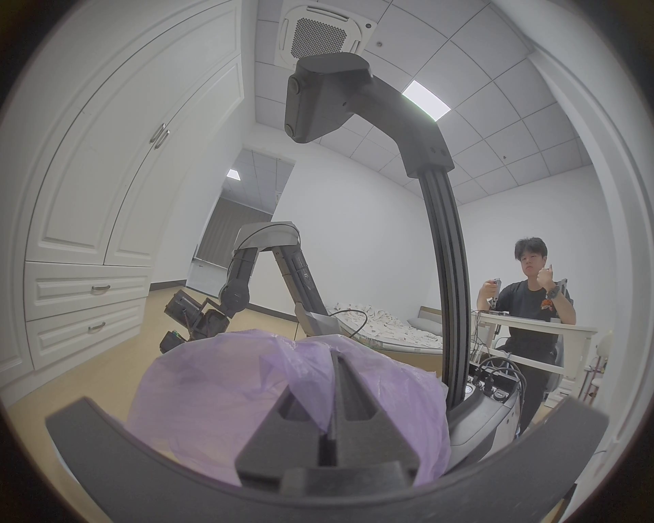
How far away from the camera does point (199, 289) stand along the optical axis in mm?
2327

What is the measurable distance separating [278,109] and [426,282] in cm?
399.3

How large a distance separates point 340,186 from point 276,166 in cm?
189.6

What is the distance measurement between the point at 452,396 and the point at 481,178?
3.448 metres

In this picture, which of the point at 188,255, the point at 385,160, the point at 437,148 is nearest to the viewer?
the point at 437,148

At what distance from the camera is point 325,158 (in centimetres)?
271.5

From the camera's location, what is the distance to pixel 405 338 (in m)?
1.647

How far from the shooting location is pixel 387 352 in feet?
4.231

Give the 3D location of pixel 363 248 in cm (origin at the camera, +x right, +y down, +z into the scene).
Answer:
(60.5, -24.0, 285.4)

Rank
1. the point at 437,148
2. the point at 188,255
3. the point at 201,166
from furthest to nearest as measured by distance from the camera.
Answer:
the point at 188,255 → the point at 201,166 → the point at 437,148

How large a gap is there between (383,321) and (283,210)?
2.244 metres

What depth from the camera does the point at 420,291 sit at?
10.440 feet

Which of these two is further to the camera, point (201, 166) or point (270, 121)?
point (270, 121)

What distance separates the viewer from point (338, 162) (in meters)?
2.773

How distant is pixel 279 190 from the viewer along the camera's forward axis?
4748mm

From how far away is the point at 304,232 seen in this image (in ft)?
8.389

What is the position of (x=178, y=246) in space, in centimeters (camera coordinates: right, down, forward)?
(-181.5, -20.4, 176.2)

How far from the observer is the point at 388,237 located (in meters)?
2.990

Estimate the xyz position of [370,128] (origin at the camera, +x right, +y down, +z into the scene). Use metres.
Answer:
(0.608, -1.857, 2.033)

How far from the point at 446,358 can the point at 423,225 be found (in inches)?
142.73

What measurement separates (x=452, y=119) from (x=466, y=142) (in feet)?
1.418

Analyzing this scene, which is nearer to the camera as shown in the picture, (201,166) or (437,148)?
(437,148)

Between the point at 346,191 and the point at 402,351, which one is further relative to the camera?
the point at 346,191
